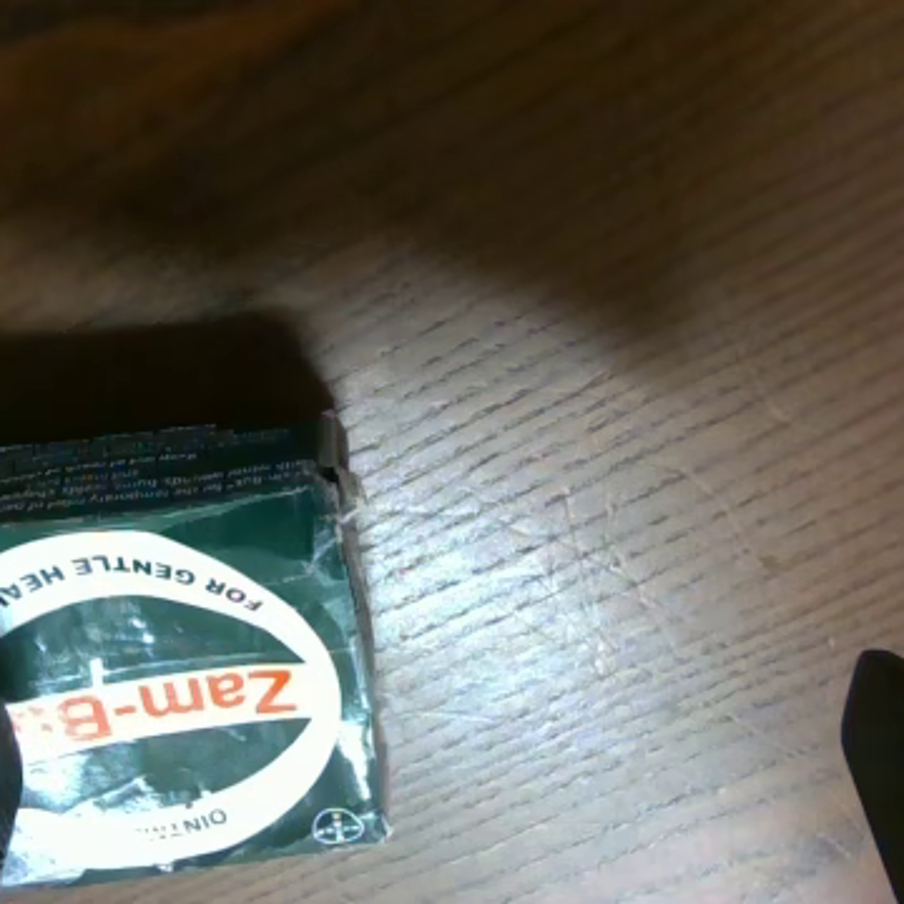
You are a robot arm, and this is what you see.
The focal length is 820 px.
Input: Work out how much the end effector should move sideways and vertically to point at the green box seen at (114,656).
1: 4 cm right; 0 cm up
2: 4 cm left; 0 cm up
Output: 2
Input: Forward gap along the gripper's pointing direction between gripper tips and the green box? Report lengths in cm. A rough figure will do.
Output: 1 cm.
